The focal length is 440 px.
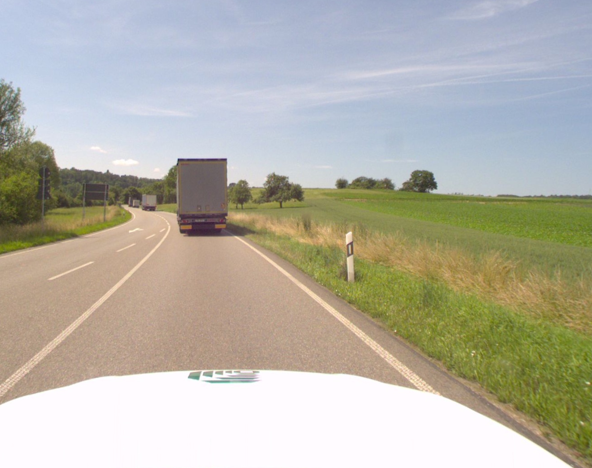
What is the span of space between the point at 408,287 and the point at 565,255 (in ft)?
51.3

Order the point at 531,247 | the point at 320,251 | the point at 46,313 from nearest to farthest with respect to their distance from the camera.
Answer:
the point at 46,313, the point at 320,251, the point at 531,247

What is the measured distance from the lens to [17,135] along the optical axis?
24472 millimetres

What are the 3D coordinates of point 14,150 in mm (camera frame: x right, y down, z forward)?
(-17273, -5017, 24098)

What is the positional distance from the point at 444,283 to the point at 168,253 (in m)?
9.13

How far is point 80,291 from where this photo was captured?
7.68m

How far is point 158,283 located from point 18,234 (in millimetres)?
15082

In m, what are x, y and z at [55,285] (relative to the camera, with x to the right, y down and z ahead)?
(-4.80, 1.04, 8.12)

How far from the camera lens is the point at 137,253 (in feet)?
46.5

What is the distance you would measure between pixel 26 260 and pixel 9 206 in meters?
22.0

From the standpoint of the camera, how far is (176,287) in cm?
810

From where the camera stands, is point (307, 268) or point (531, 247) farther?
point (531, 247)

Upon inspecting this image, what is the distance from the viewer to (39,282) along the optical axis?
8.37 m

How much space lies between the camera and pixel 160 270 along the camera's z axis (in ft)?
33.8

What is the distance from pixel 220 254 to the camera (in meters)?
13.7

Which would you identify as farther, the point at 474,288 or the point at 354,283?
the point at 354,283

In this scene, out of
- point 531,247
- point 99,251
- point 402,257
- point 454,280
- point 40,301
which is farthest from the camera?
point 531,247

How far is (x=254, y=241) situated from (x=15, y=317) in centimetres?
1337

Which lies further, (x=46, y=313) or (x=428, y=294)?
(x=428, y=294)

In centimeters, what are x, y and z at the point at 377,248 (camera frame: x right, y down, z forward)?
(177, 31, 1075)

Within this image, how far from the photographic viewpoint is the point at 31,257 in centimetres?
1289

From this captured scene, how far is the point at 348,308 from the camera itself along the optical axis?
22.3 feet

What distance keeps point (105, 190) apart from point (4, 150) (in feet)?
46.9
